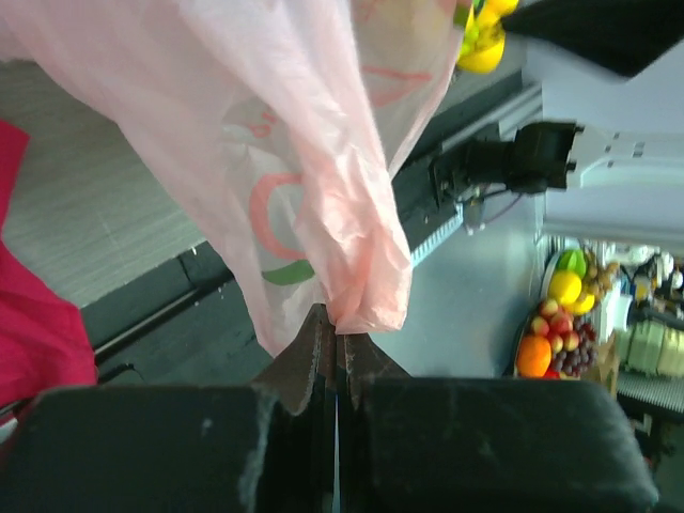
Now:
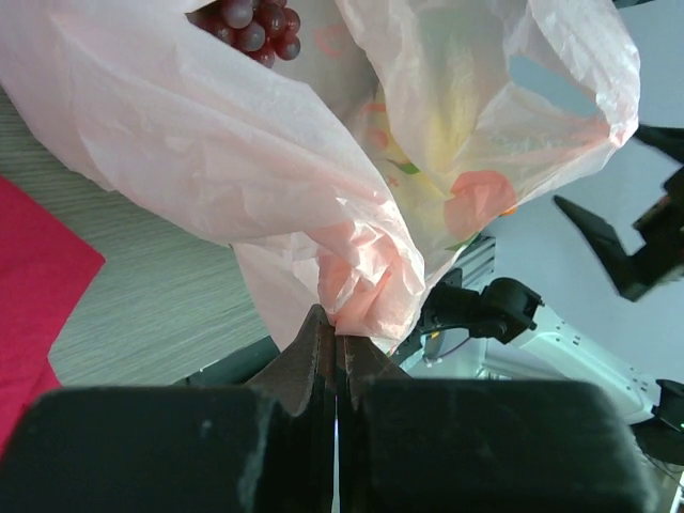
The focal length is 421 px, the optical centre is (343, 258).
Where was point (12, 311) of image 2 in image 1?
out of view
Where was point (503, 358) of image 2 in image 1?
[566, 219]
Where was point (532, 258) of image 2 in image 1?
[588, 97]
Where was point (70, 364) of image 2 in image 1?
[34, 251]
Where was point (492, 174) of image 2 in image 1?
out of view
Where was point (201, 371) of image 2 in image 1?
[193, 251]
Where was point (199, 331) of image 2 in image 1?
[175, 210]
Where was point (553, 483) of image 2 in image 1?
on the gripper
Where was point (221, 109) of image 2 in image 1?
out of view
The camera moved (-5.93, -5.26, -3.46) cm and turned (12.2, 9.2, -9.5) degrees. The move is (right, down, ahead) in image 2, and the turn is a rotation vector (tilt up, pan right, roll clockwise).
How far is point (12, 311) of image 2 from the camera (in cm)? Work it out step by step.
Same point in image 1: out of view, so can't triangulate
Estimated depth ≈ 21.1 cm
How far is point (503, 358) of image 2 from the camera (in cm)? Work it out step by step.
Same point in image 1: (566, 219)
Lens distortion: small
Corrected for the turn = (566, 219) rotated by (-12.2, -9.2, 9.5) degrees = (484, 338)
Shift in y = 338 − 358 = -20 px
Pixels from centre = 338 − 258 = 80 px
Depth = (focal length × move down − pixels from centre × move ahead) / shift = (421 × (-5.26) − 80 × (-3.46)) / (-20) = (-2214.46 − (-276.8)) / (-20) = -1937.66 / (-20) = 96.9 cm
